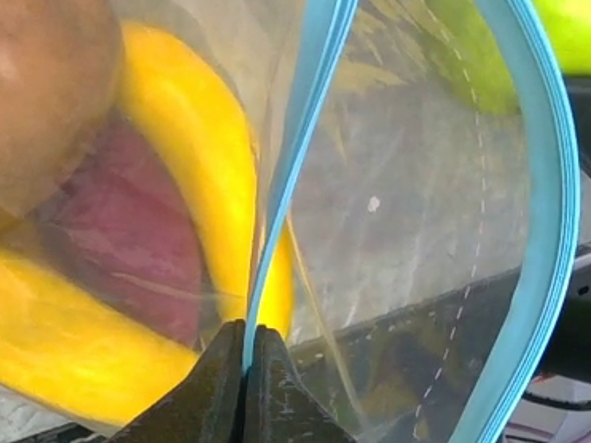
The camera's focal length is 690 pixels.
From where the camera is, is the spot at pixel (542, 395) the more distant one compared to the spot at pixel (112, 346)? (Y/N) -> Y
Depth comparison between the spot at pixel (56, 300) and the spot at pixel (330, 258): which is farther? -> That's the spot at pixel (330, 258).
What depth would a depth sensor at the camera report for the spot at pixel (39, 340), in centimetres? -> That's 20.7 cm.
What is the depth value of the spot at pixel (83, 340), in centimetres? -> I'd estimate 21.2 cm.
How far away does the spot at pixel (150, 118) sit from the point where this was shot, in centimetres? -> 23.0 cm, roughly.
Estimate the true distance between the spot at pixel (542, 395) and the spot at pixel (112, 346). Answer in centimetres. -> Around 42.6 cm.
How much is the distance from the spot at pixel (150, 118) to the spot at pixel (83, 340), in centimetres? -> Approximately 7.5 cm.
